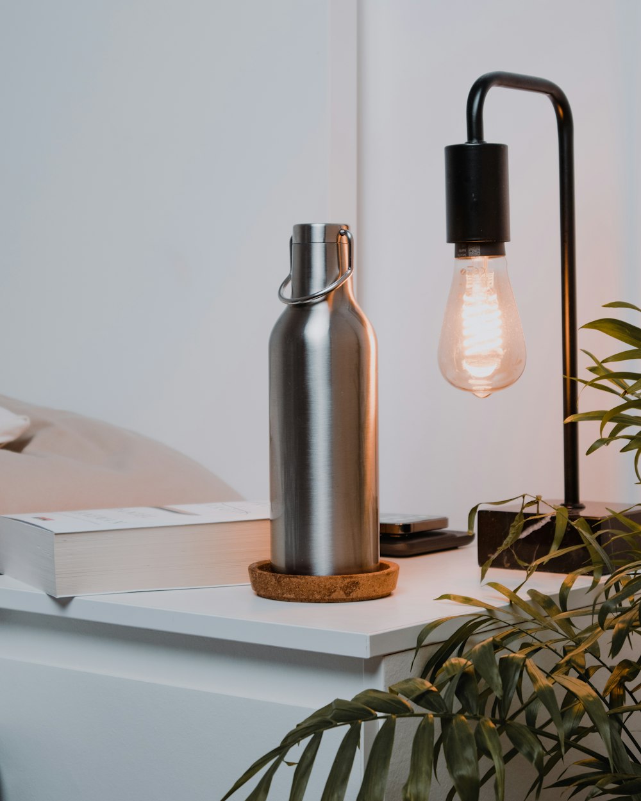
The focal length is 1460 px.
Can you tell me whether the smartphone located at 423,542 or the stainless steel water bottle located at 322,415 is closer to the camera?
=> The stainless steel water bottle, it seems.
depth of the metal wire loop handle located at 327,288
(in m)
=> Close to 0.948 m.
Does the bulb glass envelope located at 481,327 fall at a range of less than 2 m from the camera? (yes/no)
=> yes
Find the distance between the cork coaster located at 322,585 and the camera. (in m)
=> Somewhere near 0.927 m.
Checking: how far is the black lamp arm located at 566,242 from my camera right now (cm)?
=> Roughly 113.7 cm.
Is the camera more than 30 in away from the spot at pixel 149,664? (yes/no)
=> yes
